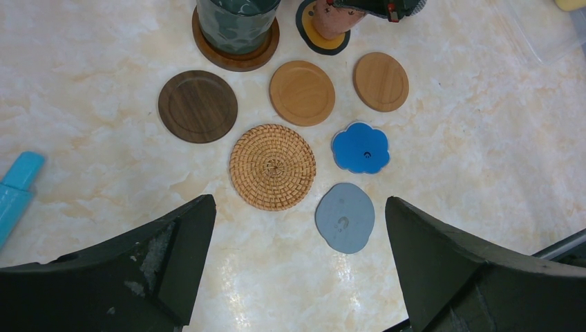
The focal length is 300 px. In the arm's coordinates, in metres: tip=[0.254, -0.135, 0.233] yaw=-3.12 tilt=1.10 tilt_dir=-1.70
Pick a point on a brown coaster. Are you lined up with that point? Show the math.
Brown coaster: at (198, 104)
Going straight down, the gripper lands at: (246, 218)
Error right in the picture ≈ -0.063 m
Error up in the picture ≈ 0.132 m
Picture right, in the arm's axes = (cos(yaw), sin(yaw)) = (cos(-3.12), sin(-3.12)) = (-1.000, -0.022)
Picture up, in the arm's axes = (-sin(yaw), cos(yaw)) = (0.022, -1.000)
Move = error right * picture right + error up * picture up = -0.063 * (-1.000, -0.022) + 0.132 * (0.022, -1.000) = (0.066, -0.131) m
Target = tip + move = (0.254, -0.135) + (0.066, -0.131) = (0.320, -0.266) m
Length of the move = sqrt(0.066^2 + (-0.131)^2) = 0.147 m
Lined up (within 0.02 m)? 0.147 >= 0.02, so no
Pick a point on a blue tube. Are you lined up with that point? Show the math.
Blue tube: at (19, 178)
Going straight down, the gripper lands at: (246, 218)
Error right in the picture ≈ -0.217 m
Error up in the picture ≈ 0.033 m
Picture right, in the arm's axes = (cos(yaw), sin(yaw)) = (cos(-3.12), sin(-3.12)) = (-1.000, -0.022)
Picture up, in the arm's axes = (-sin(yaw), cos(yaw)) = (0.022, -1.000)
Move = error right * picture right + error up * picture up = -0.217 * (-1.000, -0.022) + 0.033 * (0.022, -1.000) = (0.218, -0.028) m
Target = tip + move = (0.254, -0.135) + (0.218, -0.028) = (0.472, -0.163) m
Length of the move = sqrt(0.218^2 + (-0.028)^2) = 0.220 m
Lined up (within 0.02 m)? 0.220 >= 0.02, so no
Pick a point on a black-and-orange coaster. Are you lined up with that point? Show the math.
Black-and-orange coaster: at (328, 48)
Going straight down, the gripper lands at: (246, 218)
Error right in the picture ≈ 0.104 m
Error up in the picture ≈ 0.237 m
Picture right, in the arm's axes = (cos(yaw), sin(yaw)) = (cos(-3.12), sin(-3.12)) = (-1.000, -0.022)
Picture up, in the arm's axes = (-sin(yaw), cos(yaw)) = (0.022, -1.000)
Move = error right * picture right + error up * picture up = 0.104 * (-1.000, -0.022) + 0.237 * (0.022, -1.000) = (-0.099, -0.239) m
Target = tip + move = (0.254, -0.135) + (-0.099, -0.239) = (0.155, -0.374) m
Length of the move = sqrt((-0.099)^2 + (-0.239)^2) = 0.259 m
Lined up (within 0.02 m)? 0.259 >= 0.02, so no
